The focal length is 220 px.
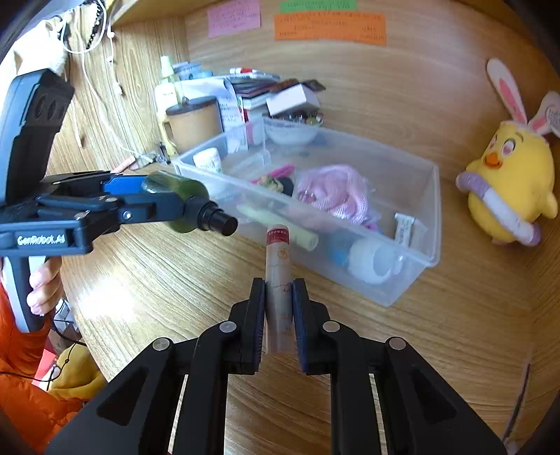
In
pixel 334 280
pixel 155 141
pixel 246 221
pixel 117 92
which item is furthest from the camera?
pixel 155 141

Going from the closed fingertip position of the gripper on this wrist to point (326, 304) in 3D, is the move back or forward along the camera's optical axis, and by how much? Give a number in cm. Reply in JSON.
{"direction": "forward", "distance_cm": 4.2}

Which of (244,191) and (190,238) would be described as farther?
(190,238)

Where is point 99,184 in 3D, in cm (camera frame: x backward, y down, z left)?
(-13.6, -4.1, 15.0)

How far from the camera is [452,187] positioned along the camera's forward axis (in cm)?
28.3

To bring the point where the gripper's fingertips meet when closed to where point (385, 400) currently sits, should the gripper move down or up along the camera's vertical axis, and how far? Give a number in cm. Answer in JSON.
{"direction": "down", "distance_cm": 2.0}

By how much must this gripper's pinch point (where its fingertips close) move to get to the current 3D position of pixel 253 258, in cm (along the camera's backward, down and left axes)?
(-8.1, -1.1, 2.3)

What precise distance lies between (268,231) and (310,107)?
0.295 metres

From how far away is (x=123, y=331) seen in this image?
151 millimetres

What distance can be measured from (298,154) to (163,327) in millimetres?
274

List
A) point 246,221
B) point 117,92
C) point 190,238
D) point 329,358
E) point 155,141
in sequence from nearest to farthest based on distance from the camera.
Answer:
point 329,358, point 246,221, point 190,238, point 117,92, point 155,141

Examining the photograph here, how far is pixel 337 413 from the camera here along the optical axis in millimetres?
41

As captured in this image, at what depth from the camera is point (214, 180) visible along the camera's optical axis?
18.5 centimetres

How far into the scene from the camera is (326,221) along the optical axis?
14.0cm

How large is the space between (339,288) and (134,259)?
0.736 ft

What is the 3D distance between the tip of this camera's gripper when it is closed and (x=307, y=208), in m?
0.059

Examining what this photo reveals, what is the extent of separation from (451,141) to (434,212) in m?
0.254

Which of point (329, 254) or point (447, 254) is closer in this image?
point (329, 254)

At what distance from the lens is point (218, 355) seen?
6.2 centimetres

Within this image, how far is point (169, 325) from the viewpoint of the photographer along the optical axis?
0.161 meters

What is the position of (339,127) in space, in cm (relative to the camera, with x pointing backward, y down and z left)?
(-36.3, -19.9, -12.0)

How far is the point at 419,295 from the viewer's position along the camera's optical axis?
165 mm

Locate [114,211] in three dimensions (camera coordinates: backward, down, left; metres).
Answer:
(-0.095, -0.012, 0.089)

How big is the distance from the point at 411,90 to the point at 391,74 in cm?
4.2

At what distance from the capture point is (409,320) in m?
0.150

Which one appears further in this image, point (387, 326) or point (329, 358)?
point (387, 326)

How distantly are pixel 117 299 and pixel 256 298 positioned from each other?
181 millimetres
